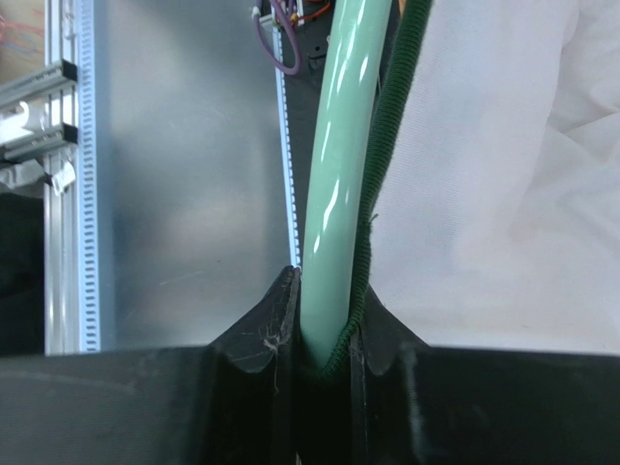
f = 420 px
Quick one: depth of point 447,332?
0.425 meters.
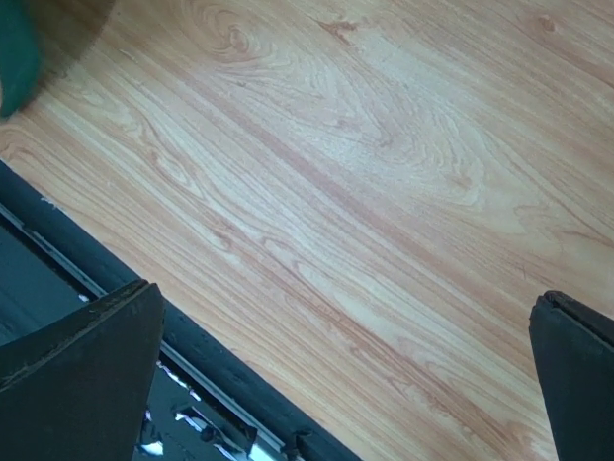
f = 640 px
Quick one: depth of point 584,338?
0.112 meters.
